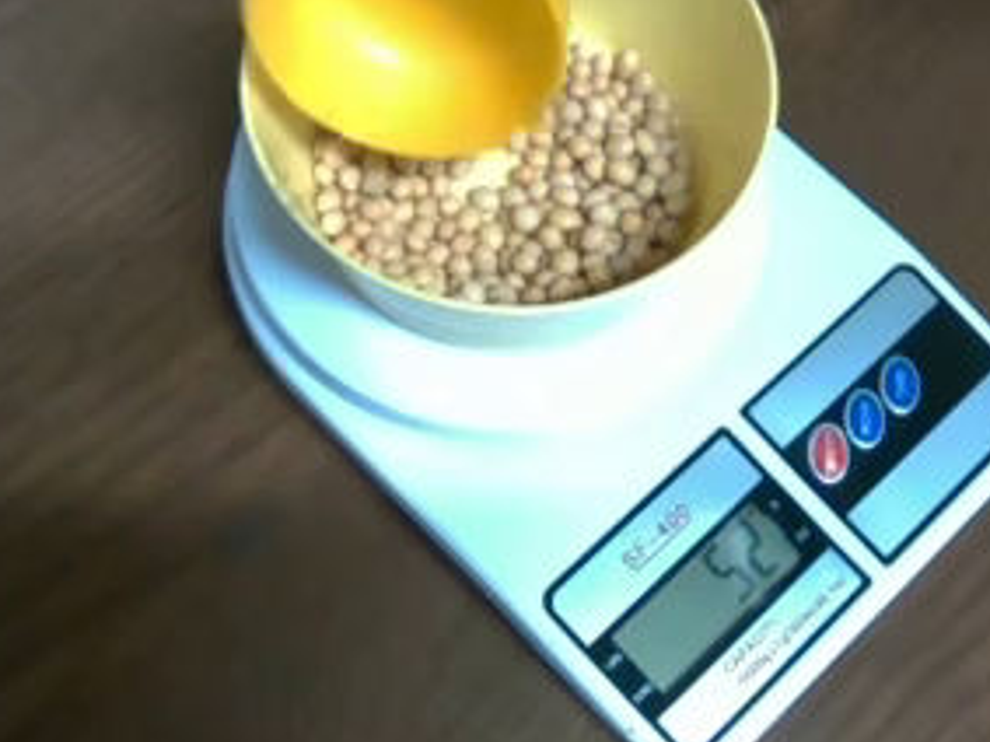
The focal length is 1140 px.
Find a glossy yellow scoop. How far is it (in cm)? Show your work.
Position in the image: (407, 1)
Edges: (246, 33), (564, 33)
Size in the image = 564 − 246 = 318 px
True size ≈ 6.6 cm
Distance = focal length × true size / size in the image = 1140 × 6.6 / 318 = 23.7 cm
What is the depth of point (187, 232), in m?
0.329
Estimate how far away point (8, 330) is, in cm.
31.7
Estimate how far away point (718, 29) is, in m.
0.269
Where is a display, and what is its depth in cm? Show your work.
Position in the image: (739, 568)
Edges: (640, 666), (778, 528)
Size in the image = √((778 − 640)² + (666 − 528)²) = 195 px
True size ≈ 5.1 cm
Distance = focal length × true size / size in the image = 1140 × 5.1 / 195 = 29.8 cm
